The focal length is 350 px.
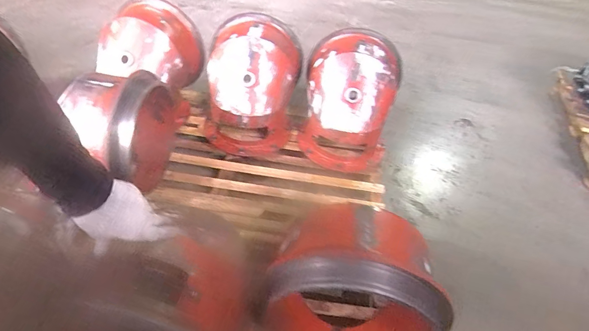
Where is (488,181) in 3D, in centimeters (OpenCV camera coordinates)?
(79.6, 6.4, 145.1)

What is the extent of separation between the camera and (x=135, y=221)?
1.663ft

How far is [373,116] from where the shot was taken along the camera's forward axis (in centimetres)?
118.0

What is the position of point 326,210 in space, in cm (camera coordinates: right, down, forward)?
(6.2, 8.7, 68.5)

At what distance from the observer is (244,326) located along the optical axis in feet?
2.650

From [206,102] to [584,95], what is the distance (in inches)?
71.60

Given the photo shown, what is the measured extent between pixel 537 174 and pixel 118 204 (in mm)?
1641

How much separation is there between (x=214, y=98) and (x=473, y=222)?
101.9cm

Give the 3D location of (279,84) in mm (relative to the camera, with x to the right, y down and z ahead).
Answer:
(-53, -282, 1232)

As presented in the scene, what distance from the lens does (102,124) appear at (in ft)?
2.769

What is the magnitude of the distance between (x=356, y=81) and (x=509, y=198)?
2.586 ft

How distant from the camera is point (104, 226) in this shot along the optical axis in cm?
48.3

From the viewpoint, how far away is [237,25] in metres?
1.206

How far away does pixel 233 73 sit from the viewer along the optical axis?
1.192 meters

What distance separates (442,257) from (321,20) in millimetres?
2021

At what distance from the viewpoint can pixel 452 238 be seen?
1.241 meters

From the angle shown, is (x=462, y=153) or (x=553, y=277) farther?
(x=462, y=153)

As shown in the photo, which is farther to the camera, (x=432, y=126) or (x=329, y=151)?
(x=432, y=126)

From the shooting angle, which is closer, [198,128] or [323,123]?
[323,123]

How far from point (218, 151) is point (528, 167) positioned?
133.4 cm

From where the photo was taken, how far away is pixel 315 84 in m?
1.239
